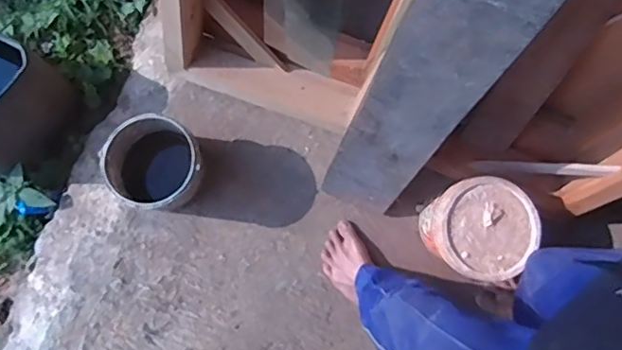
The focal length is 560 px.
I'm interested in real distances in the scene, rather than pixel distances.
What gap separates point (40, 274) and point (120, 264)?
195mm

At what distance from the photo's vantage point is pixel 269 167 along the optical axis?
1.309 metres

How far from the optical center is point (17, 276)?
133.1 cm

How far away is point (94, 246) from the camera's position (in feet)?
4.148

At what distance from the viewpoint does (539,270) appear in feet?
2.909

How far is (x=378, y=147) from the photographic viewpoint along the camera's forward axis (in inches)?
40.89

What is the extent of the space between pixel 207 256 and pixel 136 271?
0.155 meters

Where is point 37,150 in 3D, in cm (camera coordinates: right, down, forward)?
(-61.8, -5.8, 126.3)

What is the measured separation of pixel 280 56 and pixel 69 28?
57.1cm

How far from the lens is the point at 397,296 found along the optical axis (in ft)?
2.904

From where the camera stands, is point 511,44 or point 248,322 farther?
point 248,322

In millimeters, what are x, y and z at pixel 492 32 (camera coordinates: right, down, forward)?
(230, -182, 699)

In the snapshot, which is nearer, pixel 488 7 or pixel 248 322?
pixel 488 7

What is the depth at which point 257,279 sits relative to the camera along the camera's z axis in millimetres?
1277

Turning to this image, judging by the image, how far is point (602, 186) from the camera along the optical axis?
112.1 centimetres

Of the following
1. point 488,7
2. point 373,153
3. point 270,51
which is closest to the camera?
point 488,7

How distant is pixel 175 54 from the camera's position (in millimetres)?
1220

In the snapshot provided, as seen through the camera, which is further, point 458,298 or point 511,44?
point 458,298

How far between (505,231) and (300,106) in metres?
0.502

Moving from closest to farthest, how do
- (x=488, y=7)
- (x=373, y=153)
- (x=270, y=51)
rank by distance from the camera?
(x=488, y=7)
(x=373, y=153)
(x=270, y=51)

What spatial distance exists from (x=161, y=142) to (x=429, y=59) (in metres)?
0.759

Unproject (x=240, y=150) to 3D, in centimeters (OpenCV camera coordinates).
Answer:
(-16.2, -6.0, 130.2)

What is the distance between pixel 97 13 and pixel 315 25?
1.860 feet
